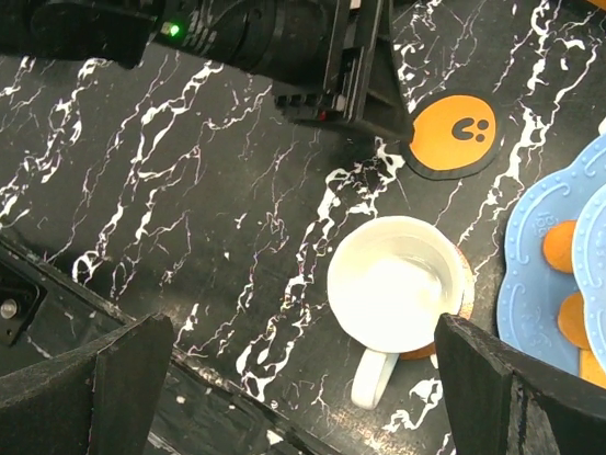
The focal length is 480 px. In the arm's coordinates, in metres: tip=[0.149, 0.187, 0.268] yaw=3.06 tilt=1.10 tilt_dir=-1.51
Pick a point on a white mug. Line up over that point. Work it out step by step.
White mug: pixel (397, 276)
Where the gripper would land: (376, 347)
Gap right in the picture ≈ 0.012 m
Gap up in the picture ≈ 0.046 m
Picture right, in the arm's axes = (cos(yaw), sin(yaw)) = (cos(3.06), sin(3.06)) = (-0.997, 0.082)
Picture up, in the arm's axes = (-sin(yaw), cos(yaw)) = (-0.082, -0.997)
Move = gap right × picture right + gap up × picture up = 0.012 × (-0.997, 0.082) + 0.046 × (-0.082, -0.997) = (-0.016, -0.045) m
Goal = tip + move = (0.149, 0.187) + (-0.016, -0.045) = (0.133, 0.142) m
Length of the move = √((-0.016)² + (-0.045)²) = 0.048 m
Lined up before moving (within 0.02 m)? 0.048 ≥ 0.02, so no
